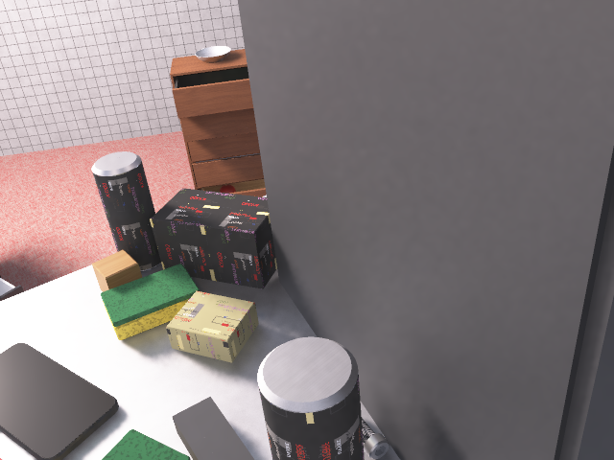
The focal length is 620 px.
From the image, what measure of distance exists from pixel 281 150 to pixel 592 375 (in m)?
0.34

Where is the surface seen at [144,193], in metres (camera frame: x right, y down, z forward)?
(-0.179, -0.041, 0.683)

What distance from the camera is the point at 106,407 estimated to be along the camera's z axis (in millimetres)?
543

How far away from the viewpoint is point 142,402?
1.824ft

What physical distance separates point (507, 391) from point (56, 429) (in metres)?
0.39

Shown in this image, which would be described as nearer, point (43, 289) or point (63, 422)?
point (63, 422)

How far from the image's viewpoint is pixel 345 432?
0.40 meters

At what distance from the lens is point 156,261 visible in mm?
724

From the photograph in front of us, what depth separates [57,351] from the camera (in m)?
0.62

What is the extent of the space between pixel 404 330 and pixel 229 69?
2013 millimetres

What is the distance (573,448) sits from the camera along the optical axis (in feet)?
0.89

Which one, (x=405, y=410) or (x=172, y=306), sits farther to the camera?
(x=172, y=306)

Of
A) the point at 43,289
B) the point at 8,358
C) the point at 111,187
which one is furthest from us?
the point at 43,289

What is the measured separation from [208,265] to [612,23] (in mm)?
550

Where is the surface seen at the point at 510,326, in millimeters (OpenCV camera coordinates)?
(93, 44, 282)

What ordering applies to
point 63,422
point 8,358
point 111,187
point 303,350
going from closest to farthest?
point 303,350
point 63,422
point 8,358
point 111,187

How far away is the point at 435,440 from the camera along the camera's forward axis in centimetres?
40.5

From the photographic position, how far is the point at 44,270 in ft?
7.43

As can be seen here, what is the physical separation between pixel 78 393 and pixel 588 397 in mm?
452

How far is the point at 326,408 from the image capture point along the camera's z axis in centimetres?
38.0

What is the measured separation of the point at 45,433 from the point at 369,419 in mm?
273

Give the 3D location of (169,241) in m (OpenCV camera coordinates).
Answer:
(-0.152, 0.012, 0.688)

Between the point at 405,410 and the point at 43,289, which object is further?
the point at 43,289
